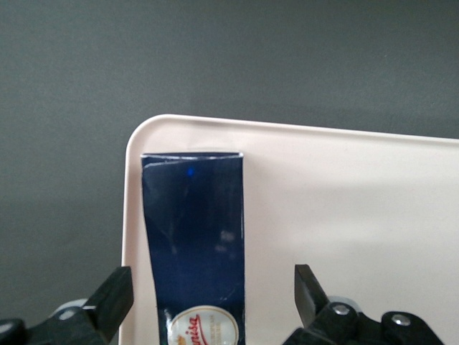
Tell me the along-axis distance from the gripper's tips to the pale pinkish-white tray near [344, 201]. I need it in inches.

3.2 in.

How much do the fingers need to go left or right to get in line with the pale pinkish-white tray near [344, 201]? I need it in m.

0.111 m to the right, roughly.

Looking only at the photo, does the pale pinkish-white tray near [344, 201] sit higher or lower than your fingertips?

In the photo, the pale pinkish-white tray near [344, 201] appears higher than the fingertips.

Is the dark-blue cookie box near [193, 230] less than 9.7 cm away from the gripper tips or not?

Yep

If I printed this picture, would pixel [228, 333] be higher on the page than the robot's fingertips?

Nope.

